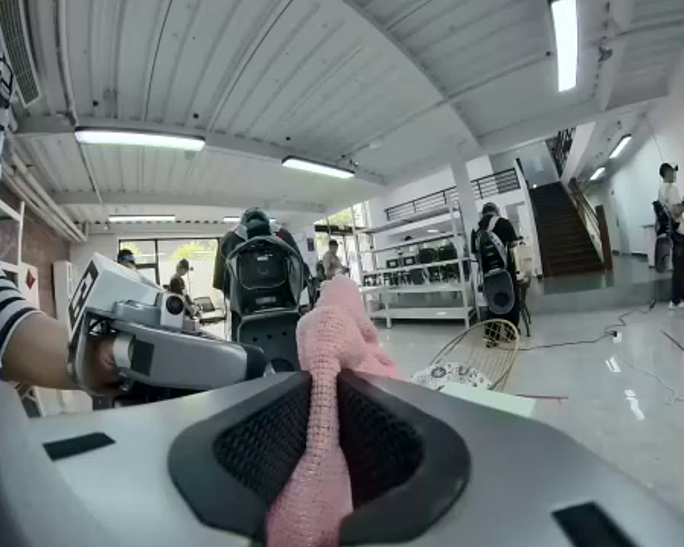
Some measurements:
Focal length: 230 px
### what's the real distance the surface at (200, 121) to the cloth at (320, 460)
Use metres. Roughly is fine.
2.8 meters.

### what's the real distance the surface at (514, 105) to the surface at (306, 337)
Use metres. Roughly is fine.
3.7 meters.

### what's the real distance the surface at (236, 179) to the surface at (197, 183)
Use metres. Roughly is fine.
0.6 meters.

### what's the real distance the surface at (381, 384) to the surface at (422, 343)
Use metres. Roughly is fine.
3.2 meters.

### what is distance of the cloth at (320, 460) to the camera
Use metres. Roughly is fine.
0.1 meters.

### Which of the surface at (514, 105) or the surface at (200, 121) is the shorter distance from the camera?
The surface at (200, 121).

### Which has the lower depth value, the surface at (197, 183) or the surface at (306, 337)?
The surface at (306, 337).

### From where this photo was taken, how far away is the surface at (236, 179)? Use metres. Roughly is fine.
3.1 meters.

